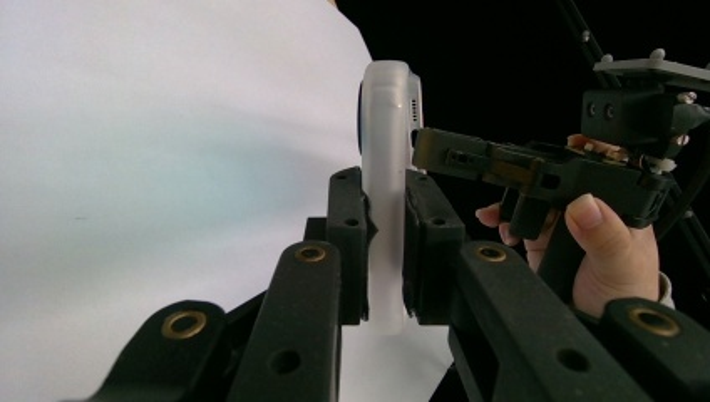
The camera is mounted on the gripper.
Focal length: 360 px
**Question:** Which lies at a shorter distance from the camera: point x=44, y=62 or the case at x=387, y=168?
**Answer:** case at x=387, y=168

**Question:** Camera-to-point x=81, y=320 range, in centimetres? Leave out the unit.
**Answer:** 14

**Question:** In terms of distance from the camera, by what margin does point x=694, y=247 exceed point x=511, y=171, in centimetres? Leave out the unit.
**Answer:** 60

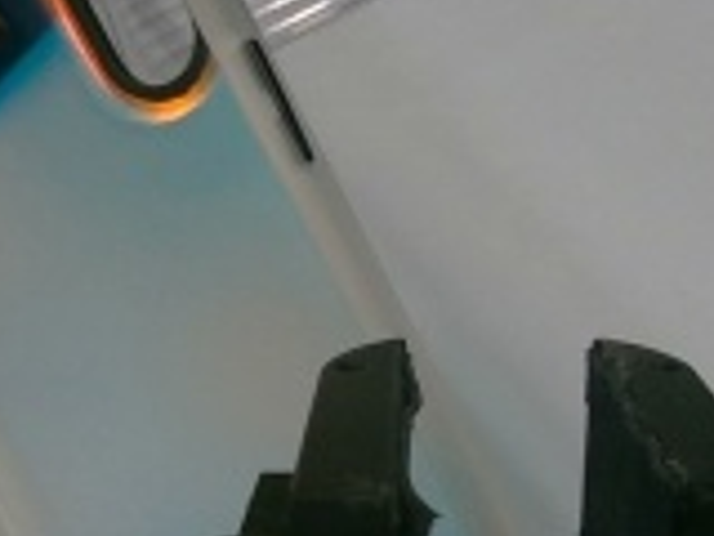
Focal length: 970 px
**Question:** Which lies at a shorter distance from the camera: point x=417, y=270 or point x=676, y=33?
**Answer:** point x=417, y=270

**Question:** Camera-to-point x=537, y=404 range, in centimetres? Leave out the unit.
**Answer:** 25

**Question:** In terms of distance from the camera, by what margin does point x=421, y=15 exceed point x=319, y=529, in centimetres? Leave out the unit.
**Answer:** 27

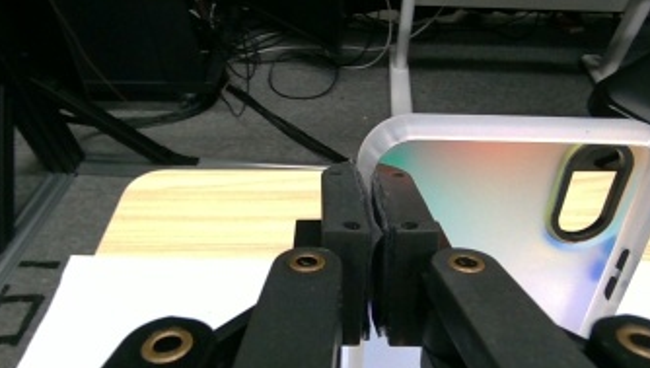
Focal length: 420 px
**Question:** Which lies at a shorter distance from the camera: point x=150, y=182 or point x=489, y=55?
**Answer:** point x=150, y=182

**Question:** Camera-to-point x=154, y=110 range, in centimetres? Leave out the unit.
**Answer:** 140

